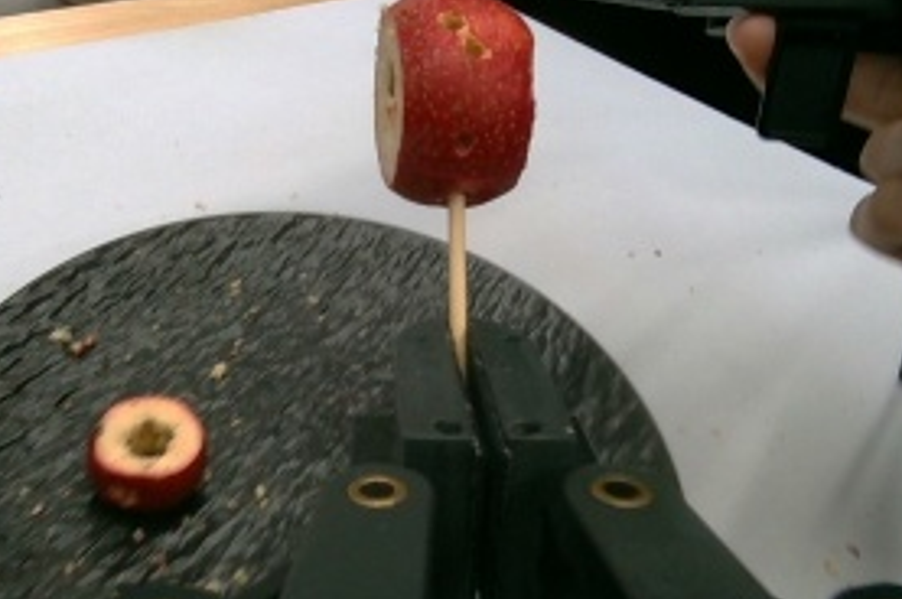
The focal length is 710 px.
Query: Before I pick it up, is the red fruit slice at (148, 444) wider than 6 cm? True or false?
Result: False
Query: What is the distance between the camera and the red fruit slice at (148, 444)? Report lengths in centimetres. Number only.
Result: 18
